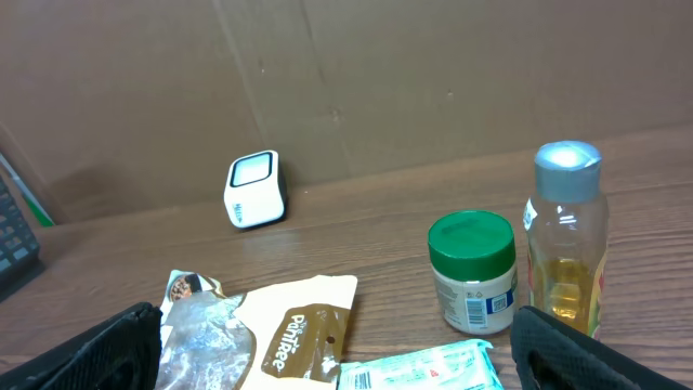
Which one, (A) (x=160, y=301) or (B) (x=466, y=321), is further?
(A) (x=160, y=301)

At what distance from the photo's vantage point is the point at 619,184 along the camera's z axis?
41.8 cm

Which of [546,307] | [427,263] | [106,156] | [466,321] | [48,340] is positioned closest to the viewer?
[546,307]

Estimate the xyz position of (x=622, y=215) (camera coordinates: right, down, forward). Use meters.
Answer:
(0.296, 0.023, 0.369)

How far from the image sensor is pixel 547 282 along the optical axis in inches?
8.55

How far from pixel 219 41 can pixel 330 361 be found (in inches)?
20.78

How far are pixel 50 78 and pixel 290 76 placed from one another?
50.7 cm

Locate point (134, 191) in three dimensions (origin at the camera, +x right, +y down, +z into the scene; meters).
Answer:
(-0.472, -0.005, 0.789)

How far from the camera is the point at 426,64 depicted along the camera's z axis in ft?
1.761

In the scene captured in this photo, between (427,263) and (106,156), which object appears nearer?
(427,263)

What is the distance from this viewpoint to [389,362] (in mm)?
273

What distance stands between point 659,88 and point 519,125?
0.184 m

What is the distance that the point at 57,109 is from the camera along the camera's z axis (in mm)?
725

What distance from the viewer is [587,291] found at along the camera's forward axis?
20.9 centimetres

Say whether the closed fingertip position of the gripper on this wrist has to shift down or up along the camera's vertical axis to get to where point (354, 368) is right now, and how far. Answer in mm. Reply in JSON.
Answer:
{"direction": "down", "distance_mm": 105}

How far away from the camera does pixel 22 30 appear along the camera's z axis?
0.654 m

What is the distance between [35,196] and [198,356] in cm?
85.9

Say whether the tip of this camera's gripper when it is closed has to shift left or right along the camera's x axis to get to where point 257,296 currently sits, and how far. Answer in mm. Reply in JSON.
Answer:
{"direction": "left", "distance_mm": 86}

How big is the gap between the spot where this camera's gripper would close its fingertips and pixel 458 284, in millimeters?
197

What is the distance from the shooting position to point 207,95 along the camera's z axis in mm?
636

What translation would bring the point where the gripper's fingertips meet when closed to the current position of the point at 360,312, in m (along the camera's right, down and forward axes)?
(0.017, 0.083, 0.252)

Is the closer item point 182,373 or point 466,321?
point 466,321

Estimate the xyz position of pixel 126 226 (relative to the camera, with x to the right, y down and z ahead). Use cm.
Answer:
(-45.7, 7.0, 73.3)

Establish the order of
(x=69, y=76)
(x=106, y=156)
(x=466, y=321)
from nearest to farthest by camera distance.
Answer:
(x=466, y=321) < (x=69, y=76) < (x=106, y=156)

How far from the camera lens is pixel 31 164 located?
81.7 centimetres

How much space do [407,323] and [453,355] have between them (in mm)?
66

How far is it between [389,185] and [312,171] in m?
0.161
